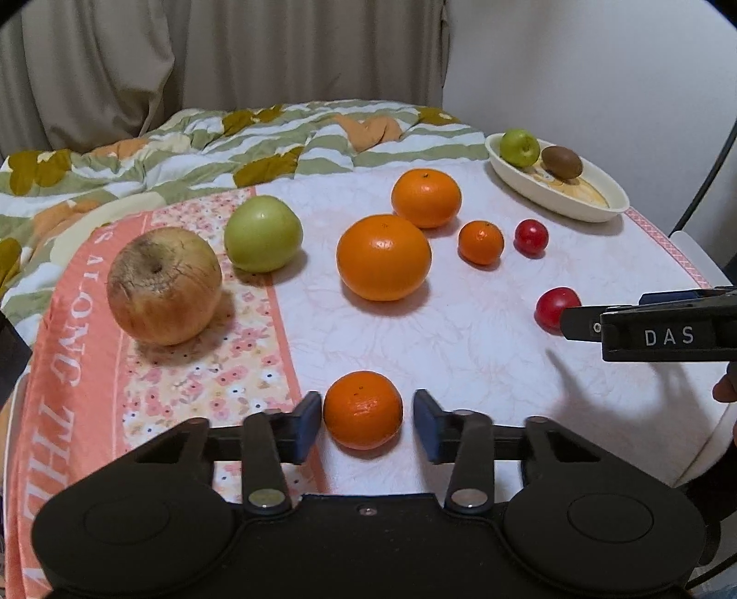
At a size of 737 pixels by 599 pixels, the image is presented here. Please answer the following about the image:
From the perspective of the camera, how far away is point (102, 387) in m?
0.17

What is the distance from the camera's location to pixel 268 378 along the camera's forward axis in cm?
18.4

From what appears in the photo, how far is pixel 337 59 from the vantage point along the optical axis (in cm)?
111.4

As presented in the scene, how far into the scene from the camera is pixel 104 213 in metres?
0.54

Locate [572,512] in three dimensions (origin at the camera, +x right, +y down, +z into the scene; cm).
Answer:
(3.9, 3.7, 5.1)

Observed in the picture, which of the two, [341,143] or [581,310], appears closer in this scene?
[581,310]

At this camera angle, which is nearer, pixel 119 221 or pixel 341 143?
pixel 119 221

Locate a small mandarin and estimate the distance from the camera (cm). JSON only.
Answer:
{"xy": [363, 409], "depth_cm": 13.9}

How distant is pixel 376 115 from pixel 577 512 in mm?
1113

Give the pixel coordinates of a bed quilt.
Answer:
(184, 152)

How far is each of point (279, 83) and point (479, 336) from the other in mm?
1404

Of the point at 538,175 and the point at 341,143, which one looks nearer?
the point at 538,175

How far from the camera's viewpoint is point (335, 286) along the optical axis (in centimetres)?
23.3

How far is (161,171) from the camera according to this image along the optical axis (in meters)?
0.69

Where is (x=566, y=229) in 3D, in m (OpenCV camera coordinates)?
(0.207, -0.097, 0.310)

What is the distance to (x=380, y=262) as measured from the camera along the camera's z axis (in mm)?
196

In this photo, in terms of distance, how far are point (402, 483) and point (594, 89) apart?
1059mm

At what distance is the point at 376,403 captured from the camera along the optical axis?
0.14 m
